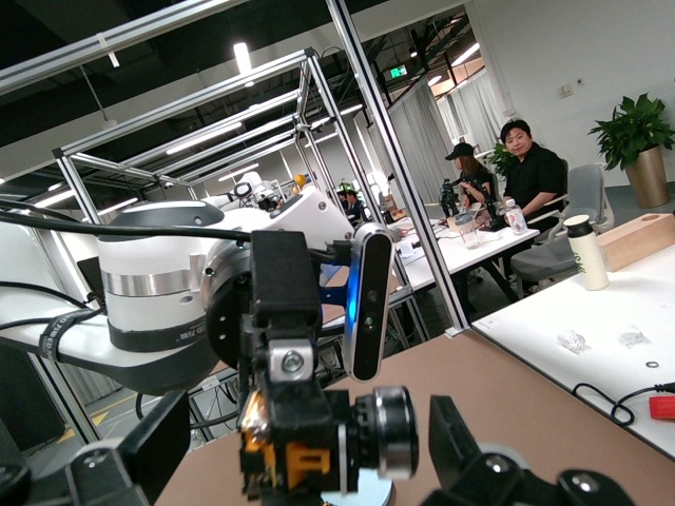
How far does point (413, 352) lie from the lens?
1.286 m

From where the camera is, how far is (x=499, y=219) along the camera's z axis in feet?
7.486

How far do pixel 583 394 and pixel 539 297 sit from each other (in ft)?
1.744

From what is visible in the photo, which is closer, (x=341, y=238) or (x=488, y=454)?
(x=488, y=454)

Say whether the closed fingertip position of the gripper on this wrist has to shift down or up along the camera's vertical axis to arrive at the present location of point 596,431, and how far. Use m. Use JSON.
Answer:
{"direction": "down", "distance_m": 0.254}

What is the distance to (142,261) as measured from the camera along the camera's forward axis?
11.91 inches

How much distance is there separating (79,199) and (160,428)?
182.5cm

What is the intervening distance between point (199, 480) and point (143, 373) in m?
0.922

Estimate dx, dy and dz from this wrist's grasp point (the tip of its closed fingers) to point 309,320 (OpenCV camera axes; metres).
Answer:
(-0.004, -0.027, 0.037)

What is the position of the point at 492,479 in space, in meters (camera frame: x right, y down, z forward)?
(0.037, 0.055, 0.098)

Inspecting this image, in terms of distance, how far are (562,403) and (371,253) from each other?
0.767 metres

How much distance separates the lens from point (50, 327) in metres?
0.365

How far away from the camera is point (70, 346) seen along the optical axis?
353 mm

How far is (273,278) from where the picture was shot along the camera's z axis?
0.699 feet

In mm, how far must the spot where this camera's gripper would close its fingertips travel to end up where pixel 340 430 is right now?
17

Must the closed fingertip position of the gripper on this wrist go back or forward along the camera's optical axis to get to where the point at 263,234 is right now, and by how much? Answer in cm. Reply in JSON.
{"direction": "forward", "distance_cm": 7.9}

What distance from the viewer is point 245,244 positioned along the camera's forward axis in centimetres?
27.7

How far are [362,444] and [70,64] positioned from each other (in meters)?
1.264

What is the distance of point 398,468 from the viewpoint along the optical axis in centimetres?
17.0

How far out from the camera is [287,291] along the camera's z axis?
0.206 m

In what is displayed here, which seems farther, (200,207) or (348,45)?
(348,45)

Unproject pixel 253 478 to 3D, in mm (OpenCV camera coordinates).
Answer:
(-36, 94, 170)

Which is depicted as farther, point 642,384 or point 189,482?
point 189,482

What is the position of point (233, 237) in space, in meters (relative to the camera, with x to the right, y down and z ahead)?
(-0.069, -0.011, 0.265)

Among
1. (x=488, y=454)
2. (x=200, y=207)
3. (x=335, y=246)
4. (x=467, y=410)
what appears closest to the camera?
(x=488, y=454)

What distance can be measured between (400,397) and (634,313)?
1094 millimetres

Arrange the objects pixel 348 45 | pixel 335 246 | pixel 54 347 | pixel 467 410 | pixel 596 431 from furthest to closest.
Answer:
pixel 348 45
pixel 467 410
pixel 596 431
pixel 54 347
pixel 335 246
